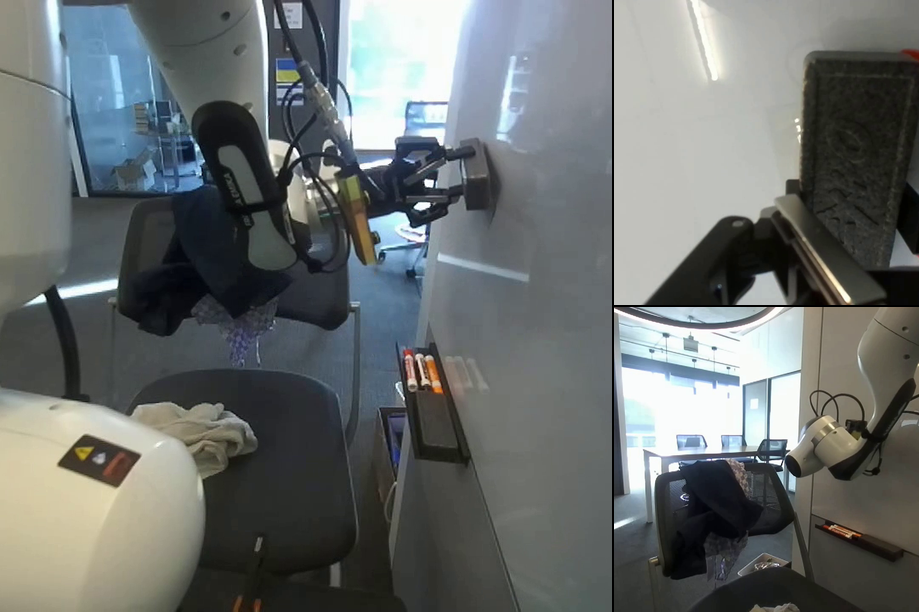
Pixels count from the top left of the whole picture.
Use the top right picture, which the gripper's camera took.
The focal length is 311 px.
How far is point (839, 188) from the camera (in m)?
0.148
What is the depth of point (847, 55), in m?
0.135
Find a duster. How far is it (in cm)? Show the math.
Position in the image: (860, 118)
Edges: (800, 154), (909, 162)
Span in pixels = √((909 - 800)² + (162 - 154)²) = 109 px
Physical span ≈ 4.9 cm
Distance from the camera = focal length × physical span / span in pixels = 311 × 4.9 / 109 = 14.0 cm
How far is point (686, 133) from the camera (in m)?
0.193
